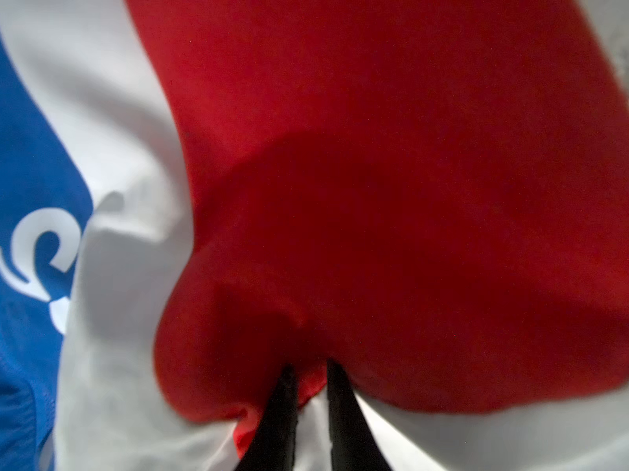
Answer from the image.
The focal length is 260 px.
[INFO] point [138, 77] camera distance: 3 in
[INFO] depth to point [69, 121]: 4 in
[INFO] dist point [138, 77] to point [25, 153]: 2 in
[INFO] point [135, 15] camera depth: 3 in
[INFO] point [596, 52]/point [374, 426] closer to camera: point [596, 52]
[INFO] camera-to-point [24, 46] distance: 3 in
